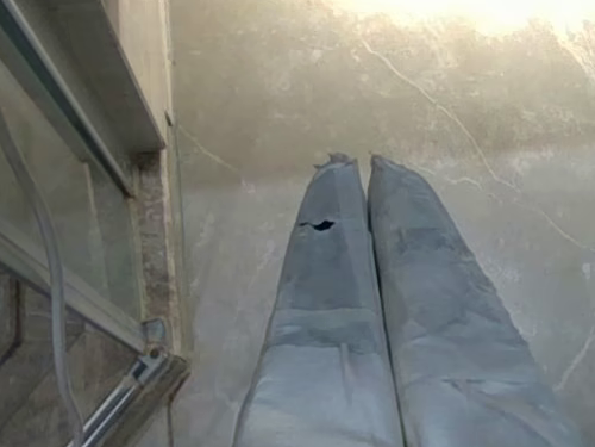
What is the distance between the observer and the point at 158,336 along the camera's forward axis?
591 millimetres

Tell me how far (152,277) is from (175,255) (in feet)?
0.10

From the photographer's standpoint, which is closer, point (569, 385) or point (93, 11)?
point (93, 11)

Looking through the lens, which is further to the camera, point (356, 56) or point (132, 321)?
point (356, 56)

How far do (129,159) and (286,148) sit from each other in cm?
14.4

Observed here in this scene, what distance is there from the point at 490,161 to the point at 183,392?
1.105 feet

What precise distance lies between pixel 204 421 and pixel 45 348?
14.1 cm

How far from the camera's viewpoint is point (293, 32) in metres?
0.73

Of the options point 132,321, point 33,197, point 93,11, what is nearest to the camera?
point 33,197

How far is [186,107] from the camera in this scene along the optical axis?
0.71m

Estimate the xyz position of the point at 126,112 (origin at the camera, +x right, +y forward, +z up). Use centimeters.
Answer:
(-12.9, 57.4, 8.3)

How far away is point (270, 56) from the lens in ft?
2.38

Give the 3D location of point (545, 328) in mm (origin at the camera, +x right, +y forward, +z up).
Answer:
(208, 645, -89)

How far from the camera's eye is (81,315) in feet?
1.41

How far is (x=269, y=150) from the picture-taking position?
696mm

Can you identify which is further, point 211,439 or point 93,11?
point 211,439

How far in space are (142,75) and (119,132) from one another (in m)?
0.06

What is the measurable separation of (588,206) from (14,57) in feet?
1.62

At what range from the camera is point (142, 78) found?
0.56m

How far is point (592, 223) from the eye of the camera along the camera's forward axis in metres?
0.67

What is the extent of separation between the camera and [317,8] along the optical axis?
73.9 cm

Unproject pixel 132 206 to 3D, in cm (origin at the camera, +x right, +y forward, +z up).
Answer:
(-13.7, 63.1, 1.4)

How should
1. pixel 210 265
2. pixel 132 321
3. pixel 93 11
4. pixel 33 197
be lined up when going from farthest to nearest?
pixel 210 265
pixel 132 321
pixel 93 11
pixel 33 197
